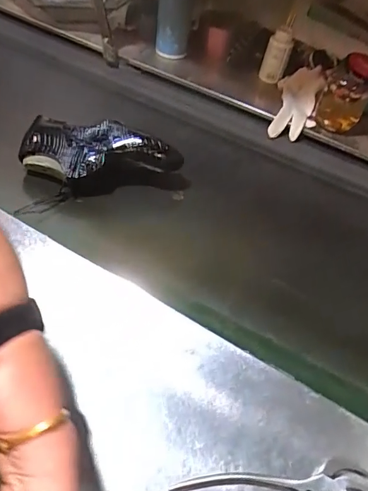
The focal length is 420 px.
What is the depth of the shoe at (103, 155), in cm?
66.0
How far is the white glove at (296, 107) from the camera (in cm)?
83.2
